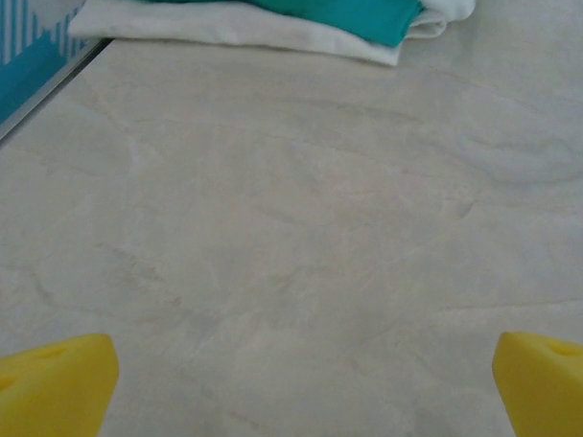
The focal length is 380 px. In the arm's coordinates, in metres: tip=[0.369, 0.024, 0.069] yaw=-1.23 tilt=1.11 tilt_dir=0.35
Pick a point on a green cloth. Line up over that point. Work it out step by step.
Green cloth: at (369, 10)
Where the gripper would land: (307, 397)
Offset right in the image ≈ 0.041 m
Offset up in the image ≈ 0.209 m
Image right, in the arm's axes = (cos(yaw), sin(yaw)) = (cos(-1.23), sin(-1.23)) = (0.334, -0.942)
Image up, in the arm's axes = (-sin(yaw), cos(yaw)) = (0.942, 0.334)
Move = offset right × image right + offset up × image up = 0.041 × (0.334, -0.942) + 0.209 × (0.942, 0.334) = (0.211, 0.031) m
Goal = tip + move = (0.369, 0.024) + (0.211, 0.031) = (0.580, 0.055) m
Length of the move = √(0.211² + 0.031²) = 0.213 m
Lined up before moving (within 0.02 m)? 0.213 ≥ 0.02, so no
